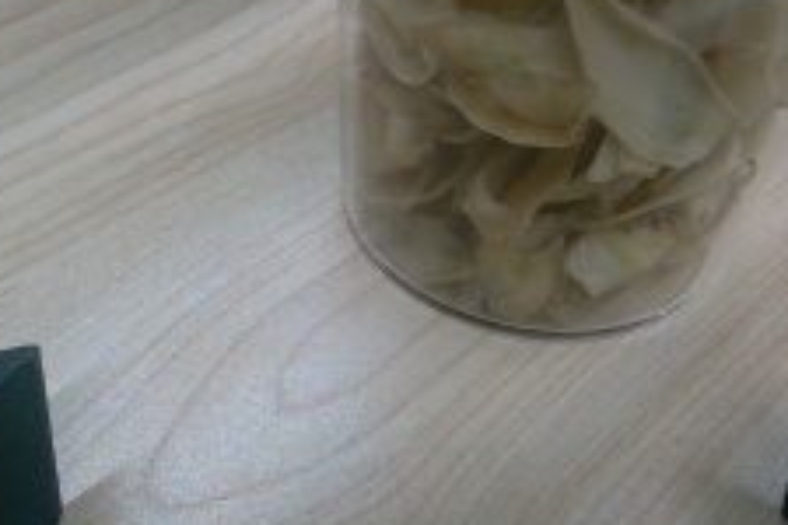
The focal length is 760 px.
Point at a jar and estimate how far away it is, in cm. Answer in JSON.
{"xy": [579, 33], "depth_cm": 10.2}
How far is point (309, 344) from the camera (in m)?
0.14
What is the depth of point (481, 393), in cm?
14.0
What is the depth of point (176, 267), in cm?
15.5
